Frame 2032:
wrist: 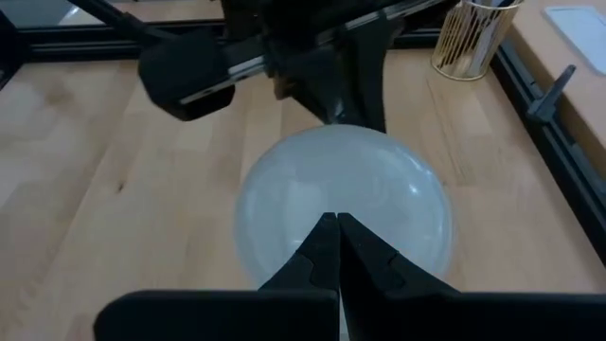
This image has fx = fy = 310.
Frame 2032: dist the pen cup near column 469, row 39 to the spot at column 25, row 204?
Roughly 55.8cm
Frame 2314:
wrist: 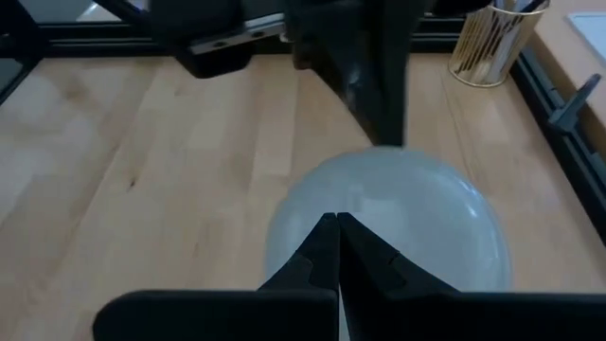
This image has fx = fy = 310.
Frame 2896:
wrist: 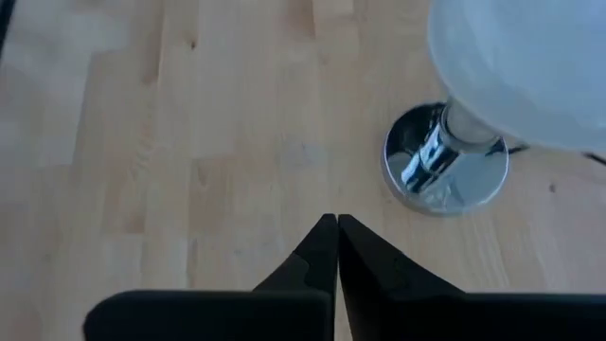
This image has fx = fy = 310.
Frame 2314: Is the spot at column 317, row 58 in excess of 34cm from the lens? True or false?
False
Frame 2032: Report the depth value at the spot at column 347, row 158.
Roughly 14.0cm
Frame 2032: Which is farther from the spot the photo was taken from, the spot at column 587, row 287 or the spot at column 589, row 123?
The spot at column 589, row 123
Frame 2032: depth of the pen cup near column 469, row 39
Roughly 39.4cm
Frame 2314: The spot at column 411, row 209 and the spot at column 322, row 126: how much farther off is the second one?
Roughly 24.6cm
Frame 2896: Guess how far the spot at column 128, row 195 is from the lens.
Roughly 29.0cm
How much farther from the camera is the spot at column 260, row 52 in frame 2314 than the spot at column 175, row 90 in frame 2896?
14.9cm
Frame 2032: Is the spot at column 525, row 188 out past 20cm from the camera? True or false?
True
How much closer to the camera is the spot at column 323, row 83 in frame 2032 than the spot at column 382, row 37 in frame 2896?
15.2cm
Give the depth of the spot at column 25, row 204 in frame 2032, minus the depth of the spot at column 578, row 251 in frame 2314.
5.1cm
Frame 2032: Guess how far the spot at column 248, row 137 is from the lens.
Roughly 37.5cm
